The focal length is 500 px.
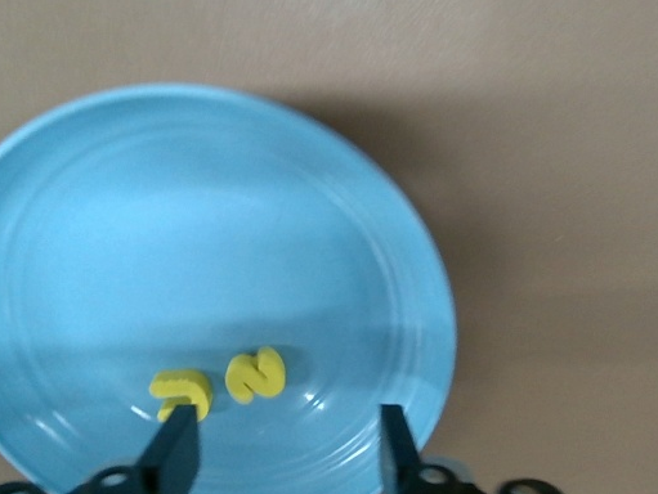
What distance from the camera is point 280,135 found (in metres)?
0.166

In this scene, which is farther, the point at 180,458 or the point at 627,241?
the point at 627,241

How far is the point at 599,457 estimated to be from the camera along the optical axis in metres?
0.232

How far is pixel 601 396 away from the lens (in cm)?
22.1

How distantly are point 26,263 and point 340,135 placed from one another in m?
0.131

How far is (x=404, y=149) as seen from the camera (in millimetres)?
185

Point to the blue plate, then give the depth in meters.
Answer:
[162,221], 0.188 meters

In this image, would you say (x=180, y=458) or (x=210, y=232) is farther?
(x=210, y=232)

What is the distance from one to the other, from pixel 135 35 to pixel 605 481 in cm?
27.8

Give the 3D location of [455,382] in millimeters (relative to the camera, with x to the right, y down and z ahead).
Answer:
(55, 59, 219)

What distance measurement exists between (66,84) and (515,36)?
0.160 meters

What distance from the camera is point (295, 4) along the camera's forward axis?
6.61 inches

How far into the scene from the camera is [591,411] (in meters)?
0.224

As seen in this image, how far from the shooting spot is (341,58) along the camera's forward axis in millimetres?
174

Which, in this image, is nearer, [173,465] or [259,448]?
[173,465]

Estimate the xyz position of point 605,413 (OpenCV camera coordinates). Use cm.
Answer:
(12.3, 7.4, 22.4)

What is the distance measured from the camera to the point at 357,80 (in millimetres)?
177

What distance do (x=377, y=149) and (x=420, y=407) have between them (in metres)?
0.101
